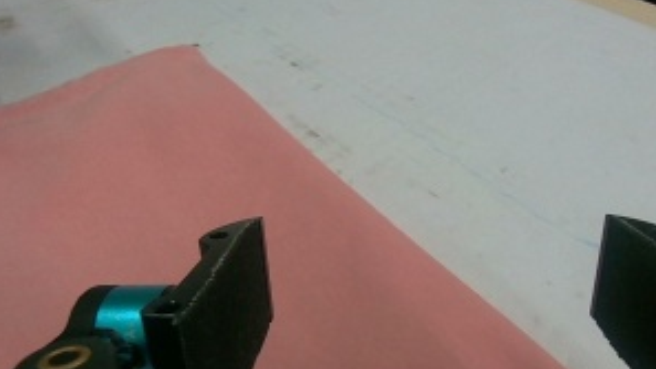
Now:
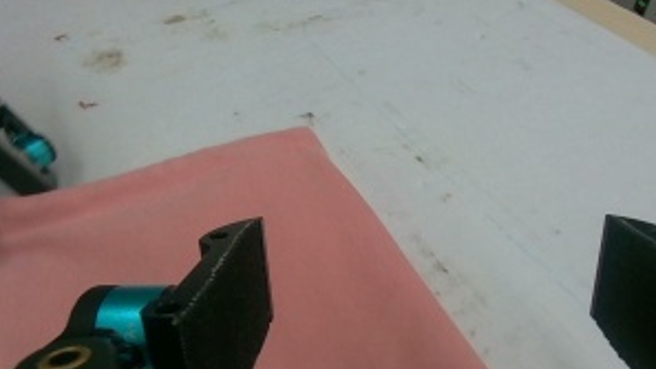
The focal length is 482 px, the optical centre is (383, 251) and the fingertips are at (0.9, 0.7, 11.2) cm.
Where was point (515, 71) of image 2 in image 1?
out of view
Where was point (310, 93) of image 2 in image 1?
[195, 29]
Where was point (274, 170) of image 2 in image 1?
[167, 87]
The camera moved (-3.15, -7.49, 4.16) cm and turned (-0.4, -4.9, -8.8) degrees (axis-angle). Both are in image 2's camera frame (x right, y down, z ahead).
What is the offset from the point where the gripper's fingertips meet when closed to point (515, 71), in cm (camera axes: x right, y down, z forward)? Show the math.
Match in image 1: out of view, so can't triangulate
Estimated depth ≈ 32.4 cm
Right of the camera = (x − centre x) × depth / focal length = (515 − 383) × 32.4 / 482 = 8.9 cm
Down from the camera = (y − centre y) × depth / focal length = (71 − 251) × 32.4 / 482 = -12.1 cm
Offset = (right, down, depth) − fingertips = (8.9, -12.1, 32.4) − (0.9, 0.7, 11.2) = (8.0, -12.8, 21.2) cm
Between the fingers? no
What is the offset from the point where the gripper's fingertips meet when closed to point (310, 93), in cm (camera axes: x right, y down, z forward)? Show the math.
Match in image 1: (195, 29)
Lens distortion: small
Without the rotation = (195, 29) rotated by (0.4, 4.9, 8.8) degrees = (276, 8)
Disparity in y = 8 − 93 = -85 px
Pixels from centre = 8 − 251 = -243 px
Depth = (focal length × move down − pixels from centre × move ahead) / disparity = (482 × (-7.49) − (-243) × 4.16) / (-85) = (-3610.18 − (-1010.88)) / (-85) = -2599.3 / (-85) = 30.6 cm
Right of the camera = (x − centre x) × depth / focal length = (310 − 383) × 30.6 / 482 = -4.6 cm
Down from the camera = (y − centre y) × depth / focal length = (93 − 251) × 30.6 / 482 = -10.0 cm
Offset = (right, down, depth) − fingertips = (-4.6, -10.0, 30.6) − (0.9, 0.7, 11.2) = (-5.5, -10.7, 19.4) cm
Between the fingers? no
